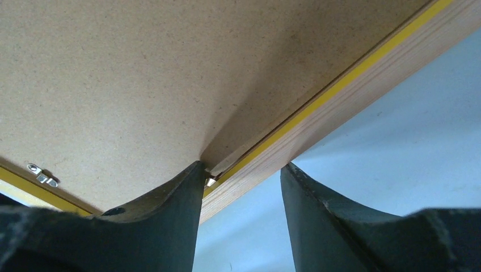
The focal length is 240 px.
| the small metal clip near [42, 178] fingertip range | 6 inches |
